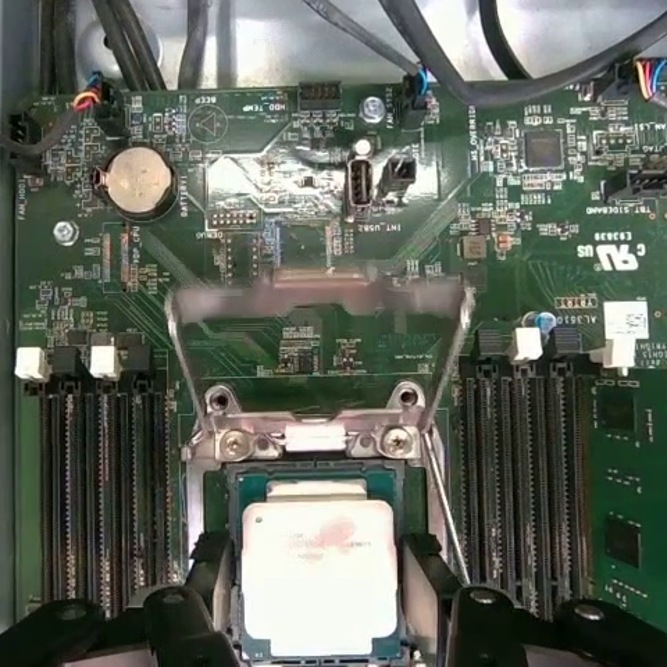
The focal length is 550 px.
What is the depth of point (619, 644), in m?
0.09
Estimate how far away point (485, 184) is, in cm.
16.7
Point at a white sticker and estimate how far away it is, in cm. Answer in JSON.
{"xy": [624, 316], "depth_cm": 16.4}
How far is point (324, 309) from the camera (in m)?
0.17
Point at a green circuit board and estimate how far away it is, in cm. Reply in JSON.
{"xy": [503, 209], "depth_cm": 16.6}
